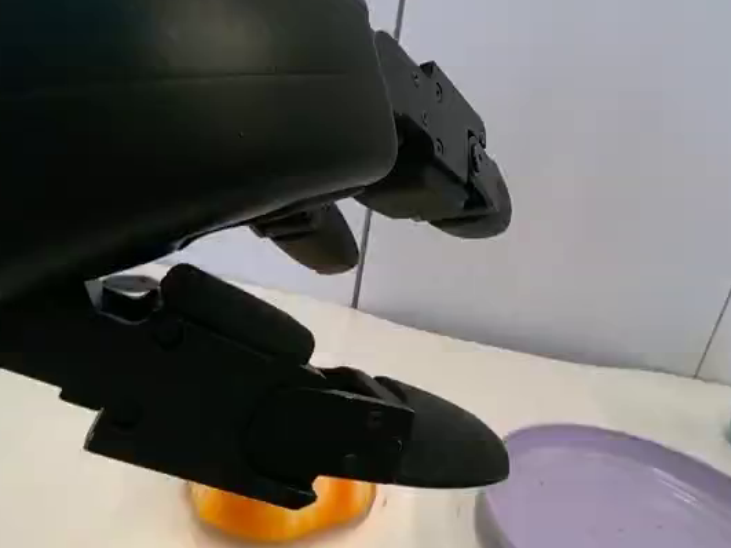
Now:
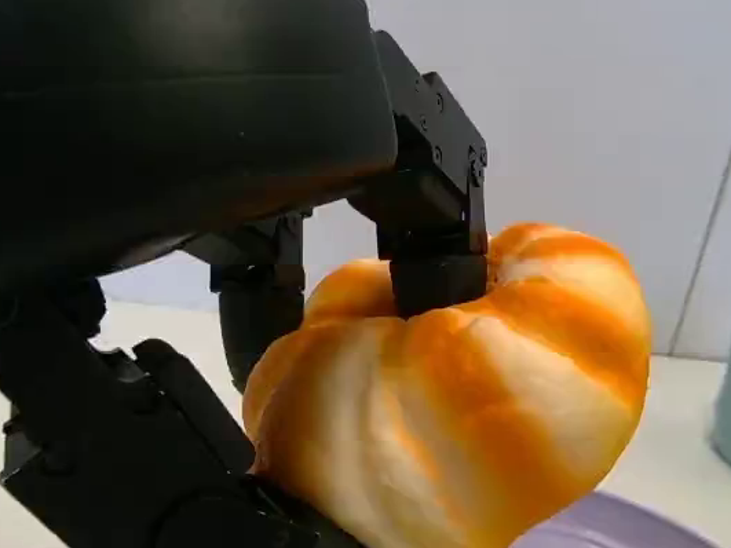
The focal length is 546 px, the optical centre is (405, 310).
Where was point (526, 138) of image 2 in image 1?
[604, 199]
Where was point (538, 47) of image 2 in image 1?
[623, 135]
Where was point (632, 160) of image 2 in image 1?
[682, 223]
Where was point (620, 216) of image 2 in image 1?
[668, 264]
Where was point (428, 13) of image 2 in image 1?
[545, 102]
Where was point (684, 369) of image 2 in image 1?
[707, 388]
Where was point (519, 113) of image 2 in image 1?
[602, 180]
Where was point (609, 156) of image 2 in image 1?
[665, 218]
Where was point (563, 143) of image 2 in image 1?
[632, 206]
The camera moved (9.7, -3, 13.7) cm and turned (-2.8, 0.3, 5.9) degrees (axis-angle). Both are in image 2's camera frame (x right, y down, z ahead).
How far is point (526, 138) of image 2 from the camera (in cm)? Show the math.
Same point in image 1: (604, 199)
Lens distortion: small
With the camera's turn undone = (604, 199) rotated by (2.8, -0.3, -5.9) degrees = (589, 151)
Shift in x = 589 - 526 = 63 px
Pixels from centre = 589 - 405 = 184 px
Depth = (focal length * move right - pixels from centre * move ahead) / shift = (546 * 9.7 - 184 * 13.7) / 63 = (5296.2 - 2520.8) / 63 = 2775.4 / 63 = 44.1 cm
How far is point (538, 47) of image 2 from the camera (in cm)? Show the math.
Same point in image 1: (623, 135)
Lens distortion: small
With the camera's turn undone = (623, 135) rotated by (2.8, -0.3, -5.9) degrees = (603, 84)
Shift in x = 603 - 538 = 65 px
Pixels from centre = 603 - 405 = 198 px
Depth = (focal length * move right - pixels from centre * move ahead) / shift = (546 * 9.7 - 198 * 13.7) / 65 = (5296.2 - 2712.6) / 65 = 2583.6 / 65 = 39.7 cm
